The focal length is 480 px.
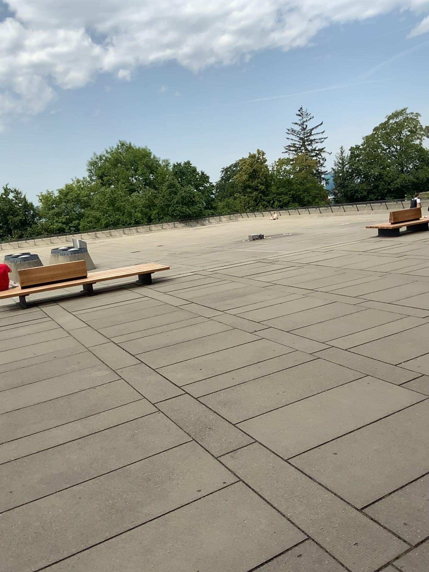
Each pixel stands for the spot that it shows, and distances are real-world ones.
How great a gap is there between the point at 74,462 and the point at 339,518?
216 cm

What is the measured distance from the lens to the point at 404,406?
4.25 metres

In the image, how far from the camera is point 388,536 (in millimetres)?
2734

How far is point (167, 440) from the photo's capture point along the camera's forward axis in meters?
4.13

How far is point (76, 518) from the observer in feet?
10.5

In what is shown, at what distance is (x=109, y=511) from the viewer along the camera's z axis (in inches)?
127

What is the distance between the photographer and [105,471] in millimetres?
3738

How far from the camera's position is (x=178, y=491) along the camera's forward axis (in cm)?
337

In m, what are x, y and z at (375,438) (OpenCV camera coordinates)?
(1.26, 1.21, 3.75)

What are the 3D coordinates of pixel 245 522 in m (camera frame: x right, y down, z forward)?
(0.19, 1.49, 2.96)

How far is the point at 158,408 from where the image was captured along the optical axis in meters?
4.80

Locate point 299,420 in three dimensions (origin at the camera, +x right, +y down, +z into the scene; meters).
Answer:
(0.75, 1.21, 4.23)

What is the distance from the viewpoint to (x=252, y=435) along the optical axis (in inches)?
159

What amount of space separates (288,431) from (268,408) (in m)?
0.52
